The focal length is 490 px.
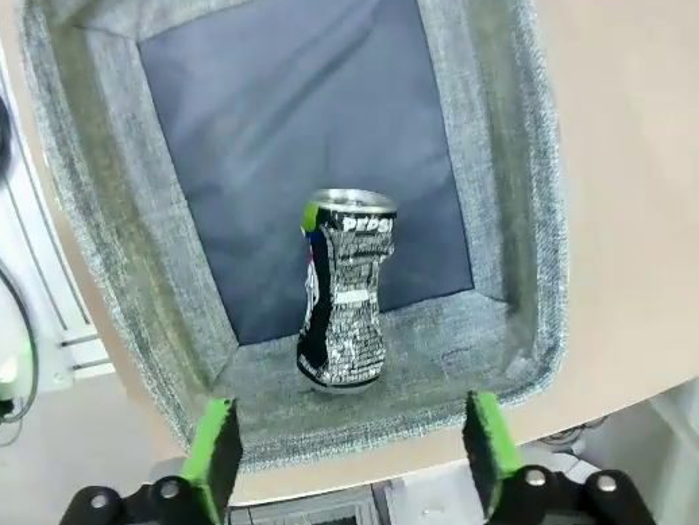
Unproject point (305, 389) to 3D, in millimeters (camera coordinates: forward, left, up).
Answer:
(296, 27, -79)

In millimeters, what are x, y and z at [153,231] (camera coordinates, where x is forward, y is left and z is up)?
(280, 120, 19)

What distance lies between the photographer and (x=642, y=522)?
0.254 ft

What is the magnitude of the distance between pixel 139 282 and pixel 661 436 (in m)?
1.792

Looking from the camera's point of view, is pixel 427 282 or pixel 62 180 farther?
pixel 427 282

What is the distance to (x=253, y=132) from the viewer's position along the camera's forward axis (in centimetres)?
26.5

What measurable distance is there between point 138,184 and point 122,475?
1.549m

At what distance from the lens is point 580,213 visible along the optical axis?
0.308m

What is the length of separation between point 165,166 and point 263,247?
7.7 centimetres

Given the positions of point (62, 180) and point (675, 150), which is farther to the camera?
point (675, 150)

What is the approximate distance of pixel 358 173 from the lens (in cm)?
27.9

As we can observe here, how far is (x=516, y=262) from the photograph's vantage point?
0.905 feet

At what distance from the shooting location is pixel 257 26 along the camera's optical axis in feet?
0.799

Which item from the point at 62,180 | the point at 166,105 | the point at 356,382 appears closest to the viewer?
the point at 62,180

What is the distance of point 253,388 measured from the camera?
0.302 m

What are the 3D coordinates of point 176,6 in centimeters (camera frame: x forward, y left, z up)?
(23.2, 9.5, 14.3)

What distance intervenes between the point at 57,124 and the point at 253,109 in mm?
109

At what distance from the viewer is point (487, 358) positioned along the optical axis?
0.947ft

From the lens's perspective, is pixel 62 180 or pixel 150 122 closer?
pixel 62 180

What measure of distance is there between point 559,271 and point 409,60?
14.1cm

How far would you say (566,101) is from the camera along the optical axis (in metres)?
0.279

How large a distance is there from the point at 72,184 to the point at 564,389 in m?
0.374

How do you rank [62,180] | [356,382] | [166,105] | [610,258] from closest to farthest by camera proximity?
[62,180]
[166,105]
[356,382]
[610,258]
